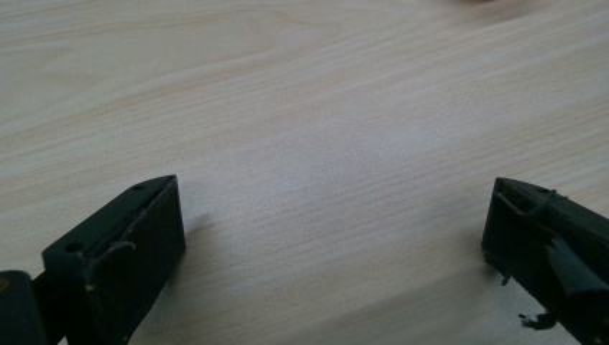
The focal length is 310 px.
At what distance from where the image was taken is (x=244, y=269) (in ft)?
0.312

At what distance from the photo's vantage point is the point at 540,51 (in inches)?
5.25

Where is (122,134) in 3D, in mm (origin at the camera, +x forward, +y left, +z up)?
(117, 68, 14)

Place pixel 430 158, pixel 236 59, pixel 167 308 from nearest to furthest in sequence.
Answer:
pixel 167 308, pixel 430 158, pixel 236 59

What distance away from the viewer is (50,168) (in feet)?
0.362

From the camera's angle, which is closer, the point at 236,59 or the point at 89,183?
the point at 89,183

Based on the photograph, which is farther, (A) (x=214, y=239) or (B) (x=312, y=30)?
(B) (x=312, y=30)

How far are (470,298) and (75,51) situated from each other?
0.180 meters

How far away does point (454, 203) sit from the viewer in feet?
0.340

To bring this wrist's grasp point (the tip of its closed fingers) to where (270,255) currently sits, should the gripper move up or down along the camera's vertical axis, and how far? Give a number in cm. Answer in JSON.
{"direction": "down", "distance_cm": 1.8}

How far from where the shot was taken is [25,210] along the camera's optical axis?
10.4cm

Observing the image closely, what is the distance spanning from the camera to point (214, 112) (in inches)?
4.74

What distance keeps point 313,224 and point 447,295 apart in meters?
0.045

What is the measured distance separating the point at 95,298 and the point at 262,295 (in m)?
0.046

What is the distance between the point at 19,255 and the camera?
98 millimetres

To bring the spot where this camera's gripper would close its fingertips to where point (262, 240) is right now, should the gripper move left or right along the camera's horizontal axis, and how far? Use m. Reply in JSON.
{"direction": "left", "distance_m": 0.023}

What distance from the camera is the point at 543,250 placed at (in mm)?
62

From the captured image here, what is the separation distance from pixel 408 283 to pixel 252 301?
0.047 metres

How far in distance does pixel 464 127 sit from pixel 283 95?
70 millimetres

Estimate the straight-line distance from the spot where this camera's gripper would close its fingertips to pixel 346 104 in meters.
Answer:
0.036

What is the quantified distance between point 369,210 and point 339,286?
0.086 feet

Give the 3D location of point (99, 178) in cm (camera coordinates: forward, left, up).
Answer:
(10.9, 7.2, -0.2)

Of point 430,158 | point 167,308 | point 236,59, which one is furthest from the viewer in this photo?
point 236,59

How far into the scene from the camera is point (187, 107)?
122mm

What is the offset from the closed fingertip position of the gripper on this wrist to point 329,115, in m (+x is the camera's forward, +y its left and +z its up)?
(0.006, 0.000, 0.029)

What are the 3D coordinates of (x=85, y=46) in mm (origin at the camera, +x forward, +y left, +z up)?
(137, 97, 56)

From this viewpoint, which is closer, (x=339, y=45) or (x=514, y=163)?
(x=514, y=163)
